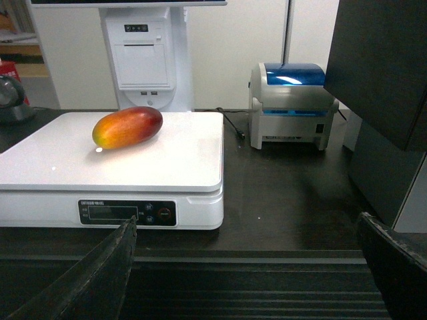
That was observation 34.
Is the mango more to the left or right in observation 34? left
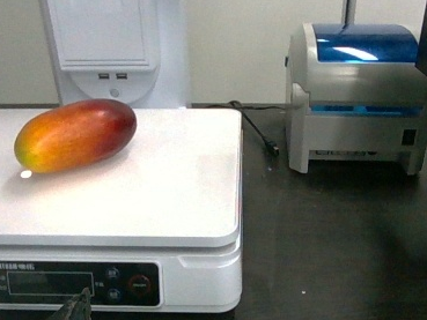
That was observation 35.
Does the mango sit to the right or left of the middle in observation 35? left
